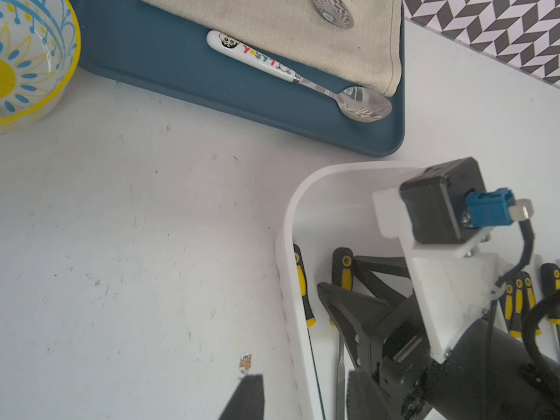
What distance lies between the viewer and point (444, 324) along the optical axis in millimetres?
158

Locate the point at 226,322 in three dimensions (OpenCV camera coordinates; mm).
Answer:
(-42, 82, 249)

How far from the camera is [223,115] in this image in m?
0.29

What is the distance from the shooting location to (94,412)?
21.2cm

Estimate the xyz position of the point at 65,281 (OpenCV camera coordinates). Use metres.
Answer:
(-0.150, 0.046, 0.222)

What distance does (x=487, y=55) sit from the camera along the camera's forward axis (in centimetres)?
46.4

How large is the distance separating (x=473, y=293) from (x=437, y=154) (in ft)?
0.82

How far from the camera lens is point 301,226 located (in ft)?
0.93

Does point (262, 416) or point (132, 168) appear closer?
point (262, 416)

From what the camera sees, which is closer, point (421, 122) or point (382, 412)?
point (382, 412)

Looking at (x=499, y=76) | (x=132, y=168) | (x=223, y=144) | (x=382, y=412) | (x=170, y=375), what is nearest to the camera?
(x=382, y=412)

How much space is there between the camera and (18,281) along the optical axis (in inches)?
8.41

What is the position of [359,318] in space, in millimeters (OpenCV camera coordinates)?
(49, 61, 194)

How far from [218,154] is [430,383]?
0.719 ft

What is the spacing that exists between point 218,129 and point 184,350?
174 mm

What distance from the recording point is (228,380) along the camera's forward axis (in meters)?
0.24

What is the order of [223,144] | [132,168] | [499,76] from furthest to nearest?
[499,76] > [223,144] > [132,168]

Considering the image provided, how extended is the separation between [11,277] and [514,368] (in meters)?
0.30

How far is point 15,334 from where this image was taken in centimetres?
20.7

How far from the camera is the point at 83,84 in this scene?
0.840ft

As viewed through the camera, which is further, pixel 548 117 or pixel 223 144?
pixel 548 117

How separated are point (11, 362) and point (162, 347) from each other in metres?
0.09

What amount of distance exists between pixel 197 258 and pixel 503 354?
0.20 metres
